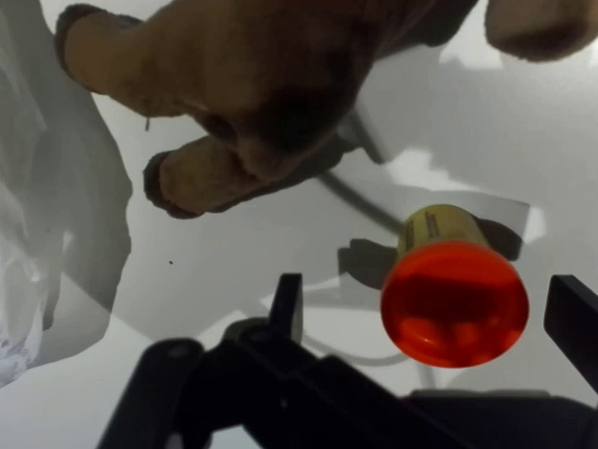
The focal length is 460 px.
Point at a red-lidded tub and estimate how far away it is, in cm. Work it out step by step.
Location: (455, 305)
Edges: (390, 338), (497, 252)
Apparent size = sqrt((497 - 390)^2 + (338 - 252)^2) = 137 px
True size: about 5.1 cm
Depth = focal length * true size / apparent size = 460 * 5.1 / 137 = 17.1 cm
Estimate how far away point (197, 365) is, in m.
0.10
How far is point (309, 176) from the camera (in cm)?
20.6
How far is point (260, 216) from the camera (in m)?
0.22
